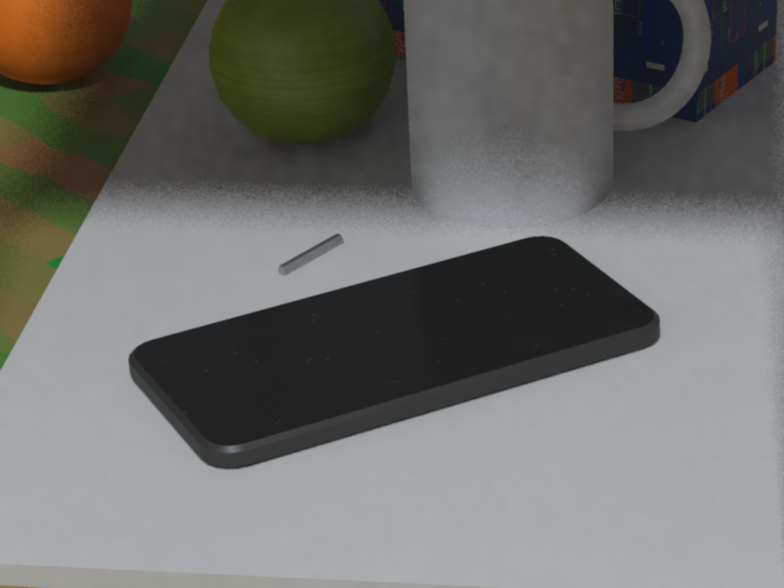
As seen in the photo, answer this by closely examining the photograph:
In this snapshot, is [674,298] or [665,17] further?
[665,17]

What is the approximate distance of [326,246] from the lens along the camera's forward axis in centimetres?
88.5

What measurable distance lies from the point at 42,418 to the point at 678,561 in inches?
8.29

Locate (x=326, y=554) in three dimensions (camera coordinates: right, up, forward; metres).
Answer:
(-0.019, -0.074, 0.720)

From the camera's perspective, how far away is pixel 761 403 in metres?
0.78

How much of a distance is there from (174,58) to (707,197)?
0.27 metres

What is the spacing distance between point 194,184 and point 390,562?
0.26 metres

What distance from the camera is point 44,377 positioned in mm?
817

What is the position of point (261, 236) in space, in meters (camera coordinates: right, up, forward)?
(-0.046, 0.020, 0.900)

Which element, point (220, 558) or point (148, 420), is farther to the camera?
point (148, 420)

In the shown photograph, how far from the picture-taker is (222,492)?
75.1 cm

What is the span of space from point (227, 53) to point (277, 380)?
0.19 m

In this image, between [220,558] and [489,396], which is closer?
[220,558]

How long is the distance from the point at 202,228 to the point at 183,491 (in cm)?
17.5

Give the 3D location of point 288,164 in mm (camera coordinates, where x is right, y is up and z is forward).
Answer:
(-39, 48, 952)

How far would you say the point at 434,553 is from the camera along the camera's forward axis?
718 mm

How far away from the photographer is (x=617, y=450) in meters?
0.76

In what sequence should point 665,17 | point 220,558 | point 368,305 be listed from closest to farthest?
point 220,558 < point 368,305 < point 665,17

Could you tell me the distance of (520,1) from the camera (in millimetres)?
858

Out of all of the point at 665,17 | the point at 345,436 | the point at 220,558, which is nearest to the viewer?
the point at 220,558

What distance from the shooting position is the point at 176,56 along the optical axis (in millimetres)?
1051

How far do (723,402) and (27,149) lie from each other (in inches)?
13.12

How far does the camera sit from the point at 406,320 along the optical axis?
823 mm
